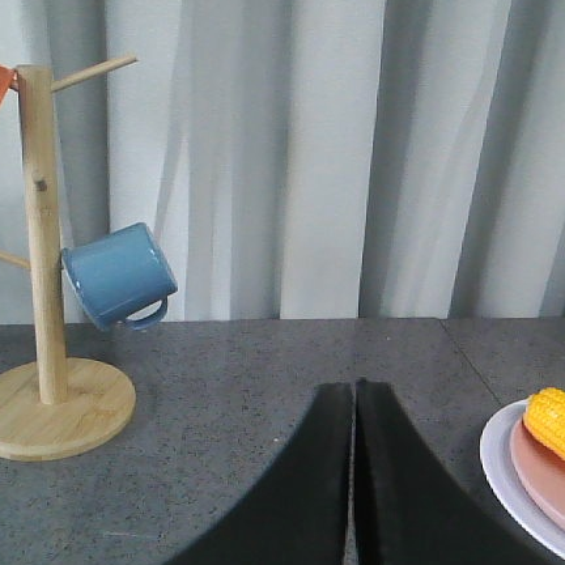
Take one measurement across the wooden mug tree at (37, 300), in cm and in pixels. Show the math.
Real size ≈ 29.3 cm
Endpoints: (37, 66), (37, 459)
Apparent size = 459 − 66 = 393 px
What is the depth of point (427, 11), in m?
0.650
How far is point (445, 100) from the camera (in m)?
0.681
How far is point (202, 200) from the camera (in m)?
0.661
